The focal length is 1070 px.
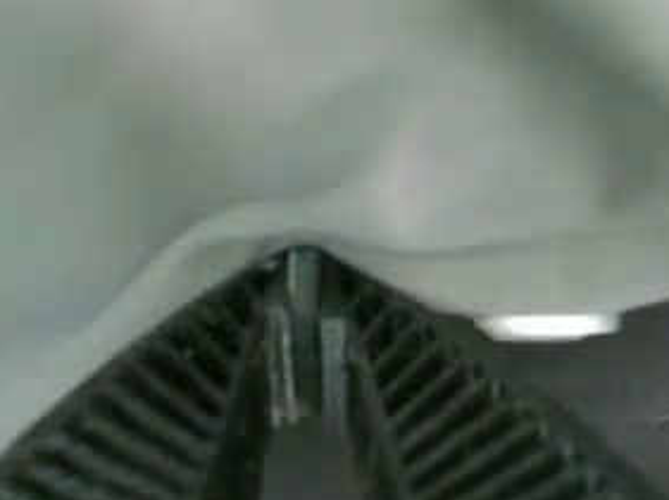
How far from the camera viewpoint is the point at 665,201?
16.1cm

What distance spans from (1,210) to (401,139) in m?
0.06

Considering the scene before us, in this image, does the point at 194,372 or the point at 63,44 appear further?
the point at 63,44

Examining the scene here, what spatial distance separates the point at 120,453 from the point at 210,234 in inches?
2.98

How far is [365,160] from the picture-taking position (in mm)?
164

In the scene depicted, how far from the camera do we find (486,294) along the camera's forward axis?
0.564 ft

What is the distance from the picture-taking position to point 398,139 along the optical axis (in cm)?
16.3

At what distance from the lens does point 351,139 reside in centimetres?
16.4

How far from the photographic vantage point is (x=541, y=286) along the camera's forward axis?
171 millimetres

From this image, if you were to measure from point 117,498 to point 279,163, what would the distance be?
0.261 feet

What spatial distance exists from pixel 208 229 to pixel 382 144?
3.1 centimetres

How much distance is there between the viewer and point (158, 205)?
173 mm

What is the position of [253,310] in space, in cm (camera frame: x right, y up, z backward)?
(-0.9, -0.7, -12.5)

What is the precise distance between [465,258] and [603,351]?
0.096ft

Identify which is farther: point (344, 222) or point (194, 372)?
point (344, 222)

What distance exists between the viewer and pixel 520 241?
16.8 cm

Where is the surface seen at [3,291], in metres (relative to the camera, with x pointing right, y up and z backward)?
(-0.054, -0.006, -0.183)

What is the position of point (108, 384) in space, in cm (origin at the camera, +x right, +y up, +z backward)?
(-2.2, -1.3, -10.8)

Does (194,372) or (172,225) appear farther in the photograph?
(172,225)

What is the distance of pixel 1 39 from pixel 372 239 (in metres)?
0.06

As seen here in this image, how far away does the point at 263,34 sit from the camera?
158mm
